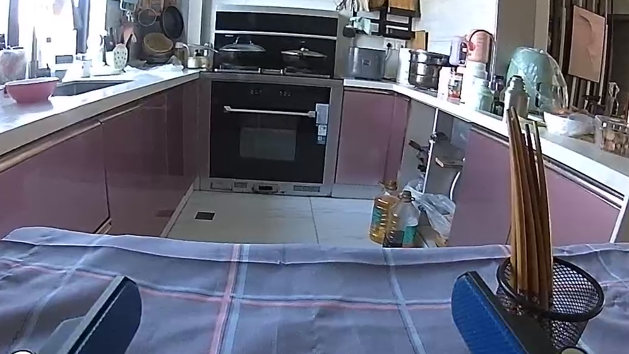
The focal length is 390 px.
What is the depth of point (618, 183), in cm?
61.7
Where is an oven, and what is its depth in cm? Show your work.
Pixel: (272, 137)
Opposite edges: (209, 128), (337, 139)
Span in pixels = √((337 − 209)² + (139 − 128)²) = 128 px
True span ≈ 82.4 cm
Distance = focal length × true span ÷ span in pixels = 390 × 82.4 ÷ 128 = 251.1 cm
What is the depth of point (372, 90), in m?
2.394
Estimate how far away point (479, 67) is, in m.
1.727
